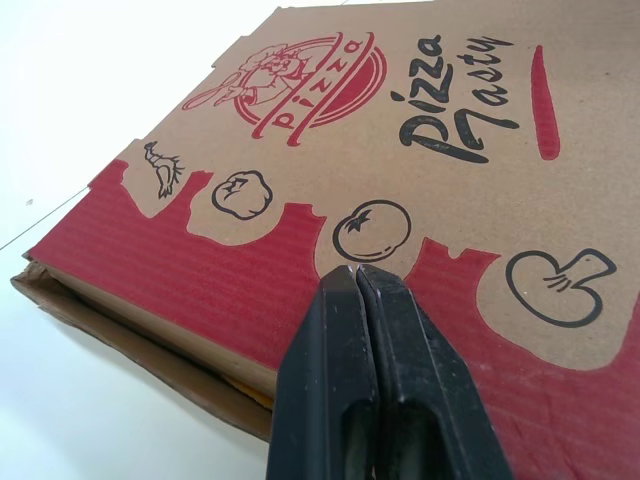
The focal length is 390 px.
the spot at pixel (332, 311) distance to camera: 7.0 centimeters
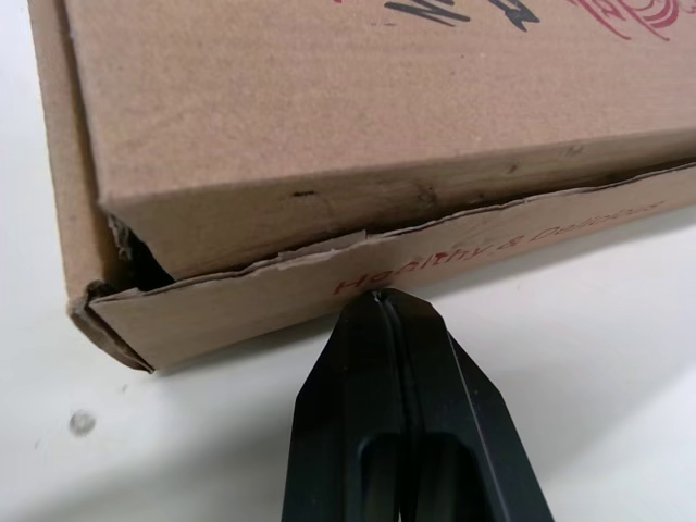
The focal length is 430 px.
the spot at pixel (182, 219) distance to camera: 5.5 centimeters
